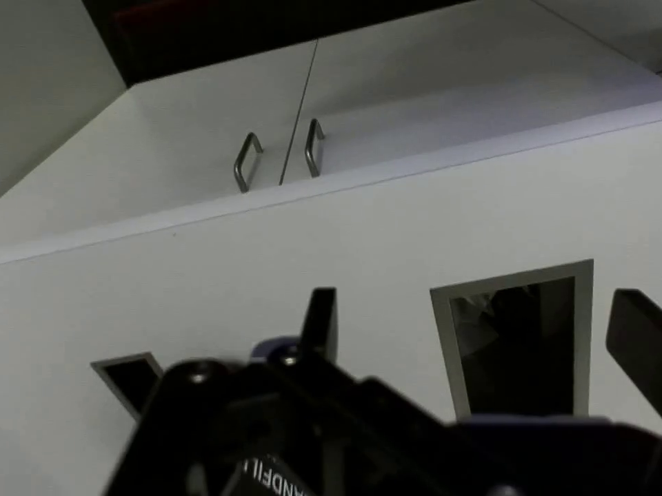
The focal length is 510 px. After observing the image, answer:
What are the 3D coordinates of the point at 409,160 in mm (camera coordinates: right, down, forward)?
(71, -79, 451)

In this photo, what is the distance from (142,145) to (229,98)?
17.3 cm

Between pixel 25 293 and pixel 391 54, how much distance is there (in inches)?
25.53

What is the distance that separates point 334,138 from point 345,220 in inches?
7.52

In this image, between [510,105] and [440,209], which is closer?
[440,209]

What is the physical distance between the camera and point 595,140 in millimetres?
405

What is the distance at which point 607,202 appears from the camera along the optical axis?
439mm

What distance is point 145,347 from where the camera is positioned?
56.9cm

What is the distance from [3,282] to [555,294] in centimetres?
55.0

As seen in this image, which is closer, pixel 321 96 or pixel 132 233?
pixel 132 233

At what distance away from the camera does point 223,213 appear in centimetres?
46.4

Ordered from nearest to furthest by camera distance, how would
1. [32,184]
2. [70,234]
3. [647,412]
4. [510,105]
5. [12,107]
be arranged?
1. [70,234]
2. [510,105]
3. [647,412]
4. [32,184]
5. [12,107]

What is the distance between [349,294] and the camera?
1.689ft

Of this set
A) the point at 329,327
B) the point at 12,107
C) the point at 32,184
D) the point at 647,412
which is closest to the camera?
the point at 329,327

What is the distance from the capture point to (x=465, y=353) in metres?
0.57

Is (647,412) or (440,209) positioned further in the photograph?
(647,412)

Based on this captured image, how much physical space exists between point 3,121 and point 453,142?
26.67 inches

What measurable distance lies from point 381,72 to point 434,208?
41.7 cm

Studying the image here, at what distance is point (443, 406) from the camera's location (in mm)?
621

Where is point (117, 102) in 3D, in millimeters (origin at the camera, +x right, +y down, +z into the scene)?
(-423, -291, 1055)

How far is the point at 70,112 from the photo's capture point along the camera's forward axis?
0.98m

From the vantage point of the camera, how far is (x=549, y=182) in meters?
0.43

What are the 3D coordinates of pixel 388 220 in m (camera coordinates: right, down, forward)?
(0.053, -0.025, 0.461)
